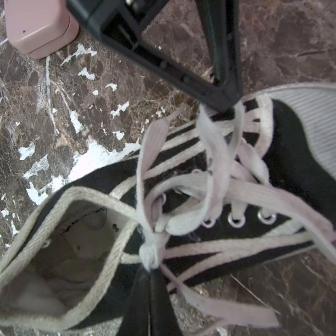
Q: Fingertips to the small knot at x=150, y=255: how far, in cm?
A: 1.4 centimetres
